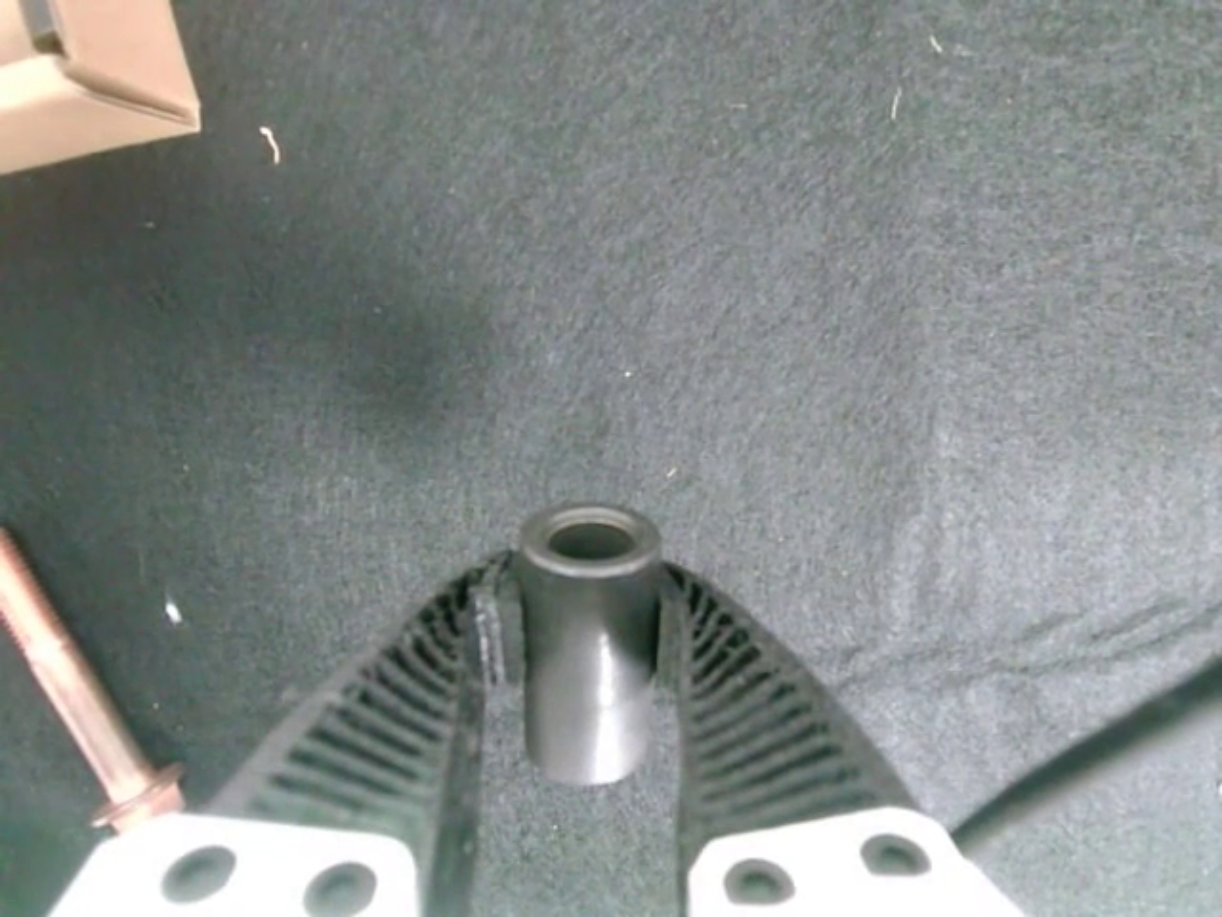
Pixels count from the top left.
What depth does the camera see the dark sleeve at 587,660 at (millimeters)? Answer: 118 mm
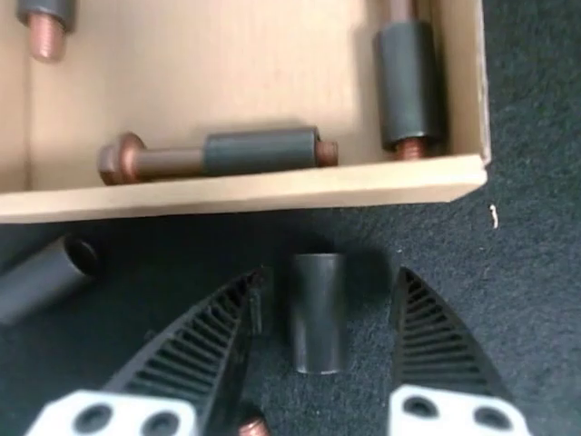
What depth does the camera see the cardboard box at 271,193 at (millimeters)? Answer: 101 mm
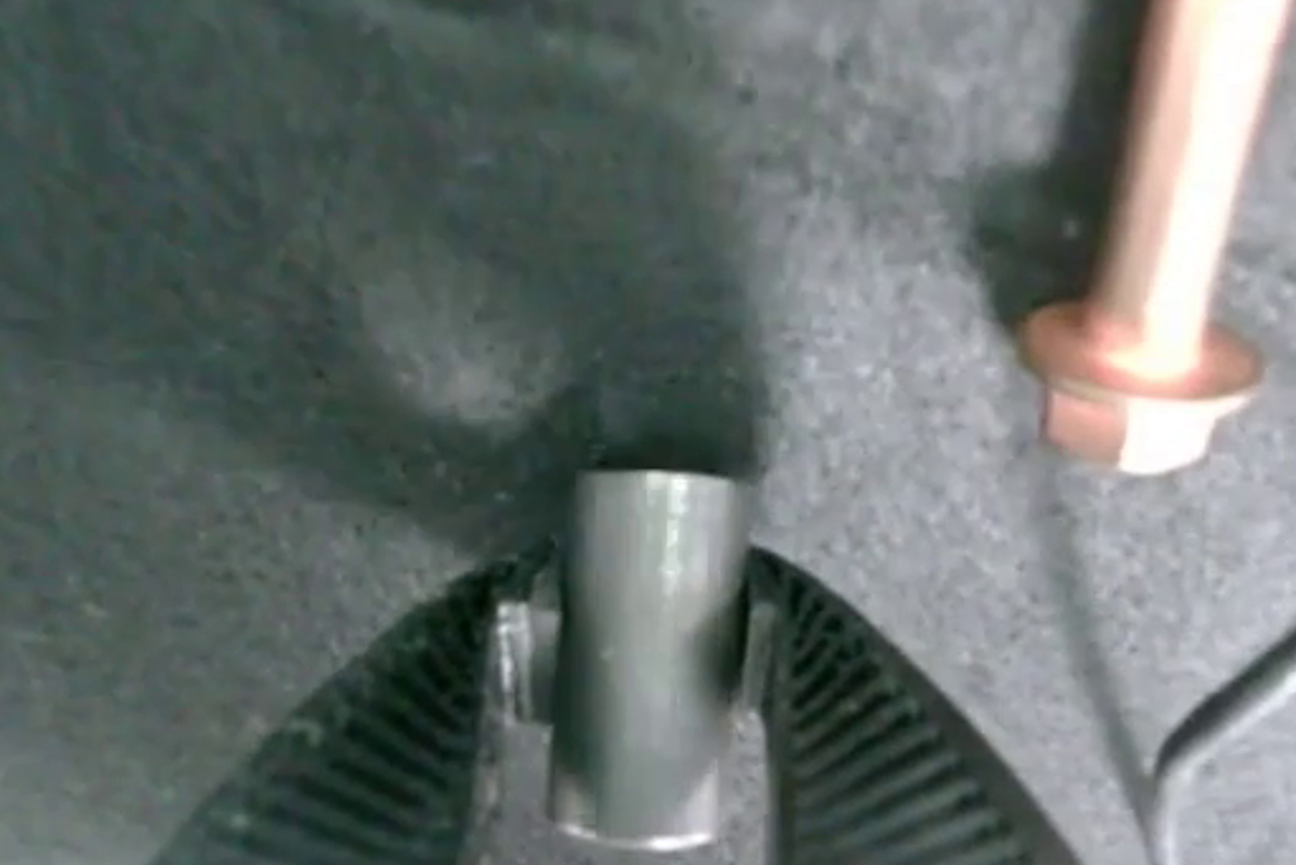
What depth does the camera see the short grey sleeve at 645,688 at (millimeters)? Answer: 115 mm
